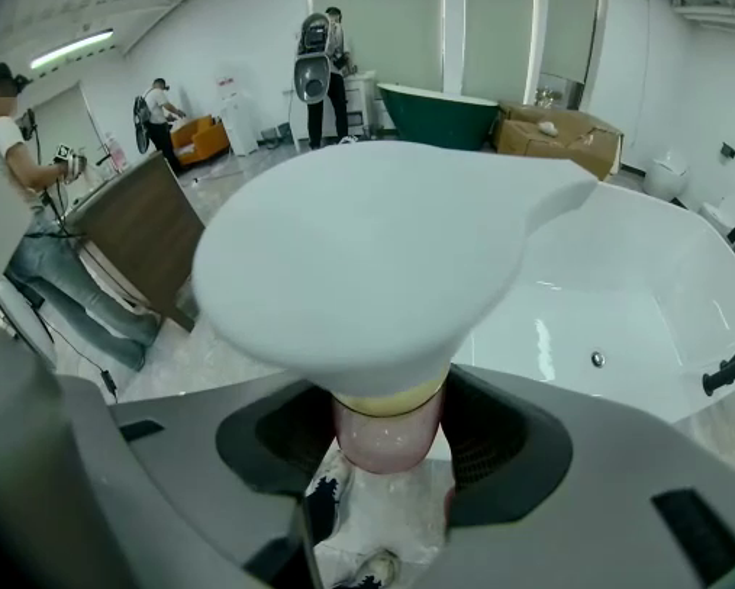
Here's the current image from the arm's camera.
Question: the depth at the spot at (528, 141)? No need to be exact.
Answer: about 94 cm

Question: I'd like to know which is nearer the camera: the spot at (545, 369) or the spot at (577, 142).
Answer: the spot at (545, 369)

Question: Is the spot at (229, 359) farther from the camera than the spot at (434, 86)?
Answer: no

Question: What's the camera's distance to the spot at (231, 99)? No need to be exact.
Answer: about 190 cm

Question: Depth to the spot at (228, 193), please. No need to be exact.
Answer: about 181 cm

